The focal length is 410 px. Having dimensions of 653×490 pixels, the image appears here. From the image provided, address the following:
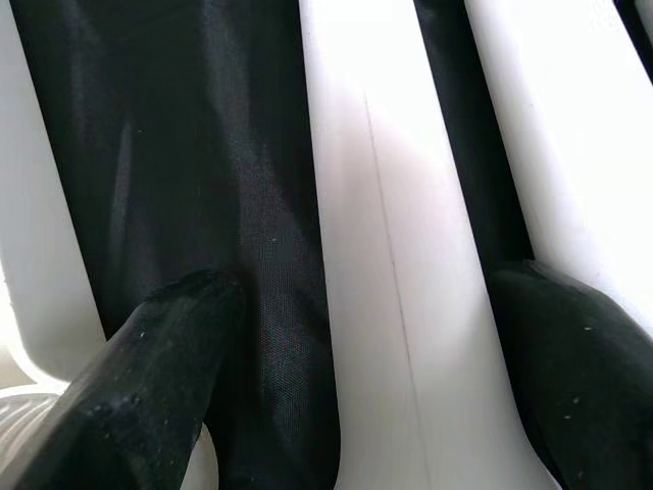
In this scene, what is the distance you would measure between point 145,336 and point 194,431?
0.87 inches

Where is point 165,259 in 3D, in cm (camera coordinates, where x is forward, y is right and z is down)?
(11.2, -4.3, 0.6)

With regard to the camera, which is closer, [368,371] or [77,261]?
[368,371]

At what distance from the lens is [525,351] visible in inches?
3.00

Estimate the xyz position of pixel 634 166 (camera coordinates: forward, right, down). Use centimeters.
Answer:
(8.4, 6.3, -1.5)

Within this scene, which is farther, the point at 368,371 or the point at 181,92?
the point at 181,92

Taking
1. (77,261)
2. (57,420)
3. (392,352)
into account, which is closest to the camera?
(57,420)

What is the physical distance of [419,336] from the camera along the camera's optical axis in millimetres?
80

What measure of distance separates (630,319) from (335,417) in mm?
60

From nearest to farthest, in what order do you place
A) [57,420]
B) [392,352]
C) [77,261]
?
1. [57,420]
2. [392,352]
3. [77,261]

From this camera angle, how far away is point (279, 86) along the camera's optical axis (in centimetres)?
12.4

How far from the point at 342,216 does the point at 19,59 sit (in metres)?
0.114

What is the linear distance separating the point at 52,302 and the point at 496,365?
0.099m

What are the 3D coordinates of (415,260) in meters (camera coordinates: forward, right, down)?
(0.084, 0.018, 0.004)

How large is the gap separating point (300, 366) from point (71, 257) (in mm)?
67

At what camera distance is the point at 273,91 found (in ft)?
0.405

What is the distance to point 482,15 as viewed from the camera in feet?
0.335

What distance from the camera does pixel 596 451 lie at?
0.060 meters

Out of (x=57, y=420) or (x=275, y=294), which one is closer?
(x=57, y=420)

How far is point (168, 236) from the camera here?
0.372 ft

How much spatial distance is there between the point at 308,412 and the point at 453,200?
58 mm

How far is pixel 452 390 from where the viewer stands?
0.077m

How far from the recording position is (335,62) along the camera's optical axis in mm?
100
